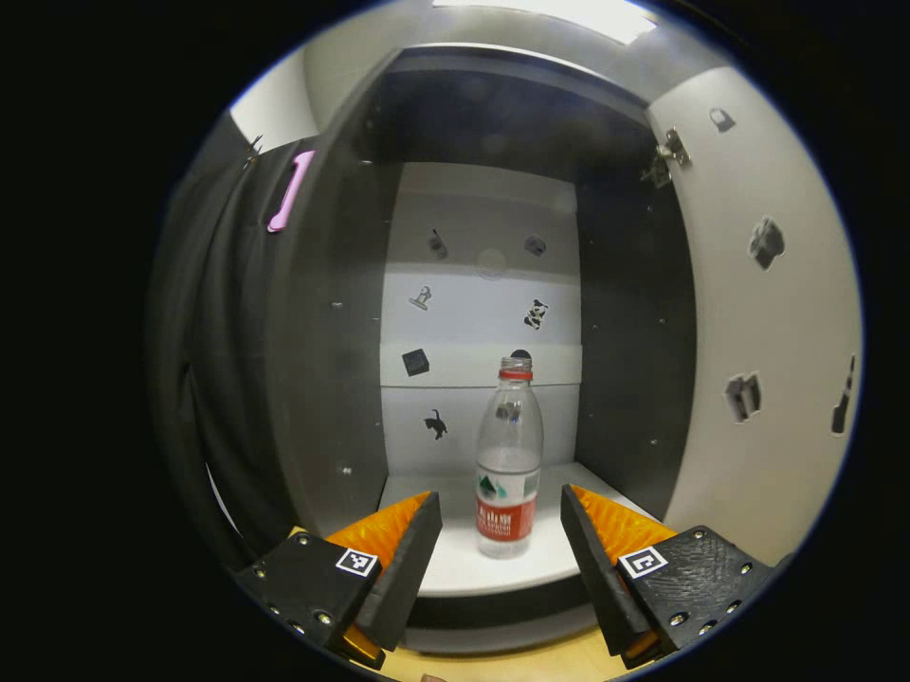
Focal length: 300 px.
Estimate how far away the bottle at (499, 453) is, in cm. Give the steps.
True size: about 5.6 cm
Edge pixels: (476, 452), (542, 455)
Size in pixels = sqrt((542 - 476)^2 + (455 - 452)^2) = 66 px
Depth = focal length * true size / size in pixels = 300 * 5.6 / 66 = 25.5 cm
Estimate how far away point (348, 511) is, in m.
0.223
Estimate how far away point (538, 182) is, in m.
0.516
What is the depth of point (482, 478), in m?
0.242
